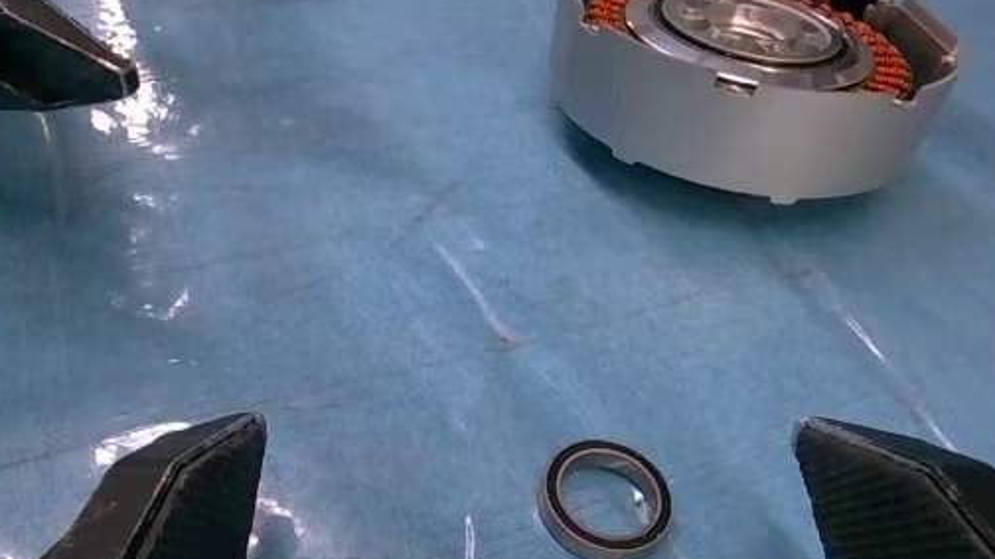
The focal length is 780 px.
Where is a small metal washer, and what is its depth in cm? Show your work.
Position in the image: (581, 540)
Endpoints: (557, 455), (651, 548)
Apparent size = √((651 − 557)² + (548 − 455)²) = 132 px
True size ≈ 2.0 cm
Depth = focal length × true size ÷ apparent size = 780 × 2.0 ÷ 132 = 11.8 cm
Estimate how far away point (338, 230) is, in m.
0.165
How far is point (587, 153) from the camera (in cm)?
19.4
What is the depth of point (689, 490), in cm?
12.6
